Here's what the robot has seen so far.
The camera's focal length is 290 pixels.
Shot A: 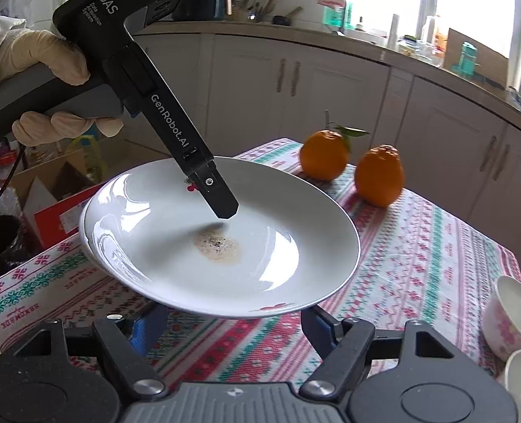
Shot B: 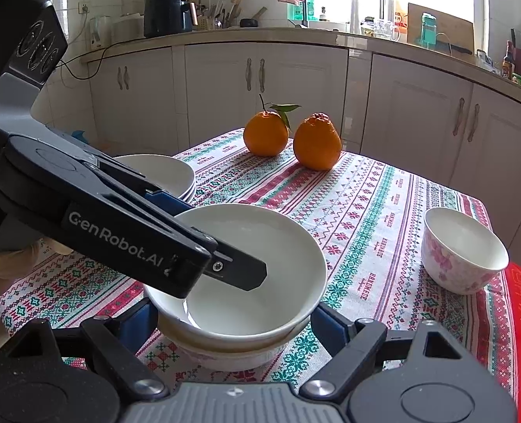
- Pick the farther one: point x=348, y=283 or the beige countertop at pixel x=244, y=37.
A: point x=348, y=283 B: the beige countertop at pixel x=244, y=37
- B
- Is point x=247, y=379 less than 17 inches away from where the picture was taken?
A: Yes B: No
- A
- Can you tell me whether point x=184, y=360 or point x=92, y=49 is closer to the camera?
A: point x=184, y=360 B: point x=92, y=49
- A
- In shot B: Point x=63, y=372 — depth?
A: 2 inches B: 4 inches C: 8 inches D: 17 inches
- A
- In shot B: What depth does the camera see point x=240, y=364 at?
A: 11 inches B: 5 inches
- B
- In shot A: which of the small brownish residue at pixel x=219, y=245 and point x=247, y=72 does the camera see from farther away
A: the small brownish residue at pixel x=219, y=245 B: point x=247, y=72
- B
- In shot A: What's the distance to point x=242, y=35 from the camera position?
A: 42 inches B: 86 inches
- A
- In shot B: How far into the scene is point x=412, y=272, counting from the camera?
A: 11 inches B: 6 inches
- A
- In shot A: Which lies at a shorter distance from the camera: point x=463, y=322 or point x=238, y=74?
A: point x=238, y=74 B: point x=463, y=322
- B
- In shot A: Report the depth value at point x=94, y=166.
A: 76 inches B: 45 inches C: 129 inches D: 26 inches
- B
